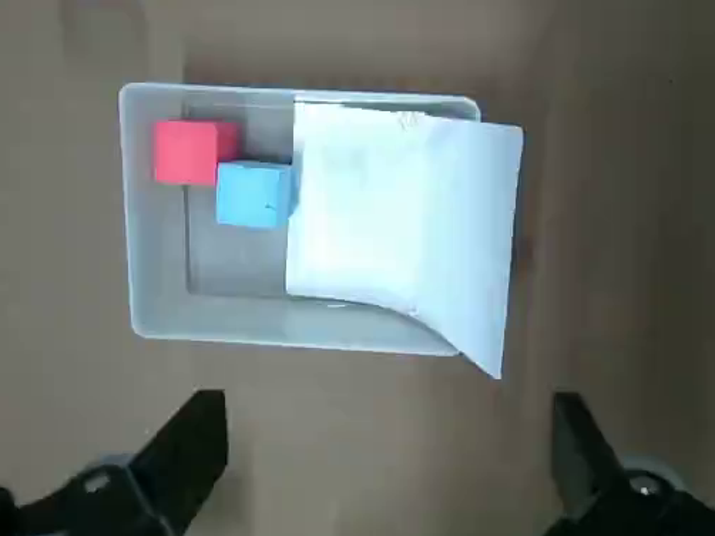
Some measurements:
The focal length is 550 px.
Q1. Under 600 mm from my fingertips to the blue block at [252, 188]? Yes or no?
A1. yes

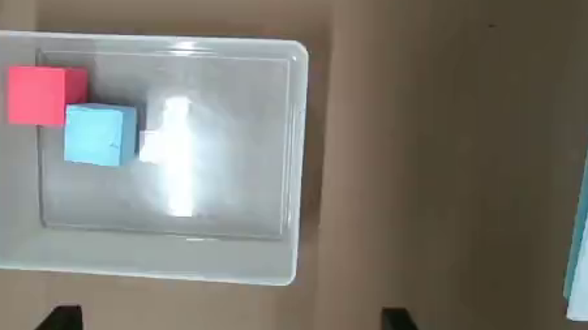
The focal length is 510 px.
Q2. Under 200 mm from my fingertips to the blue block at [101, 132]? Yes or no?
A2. no

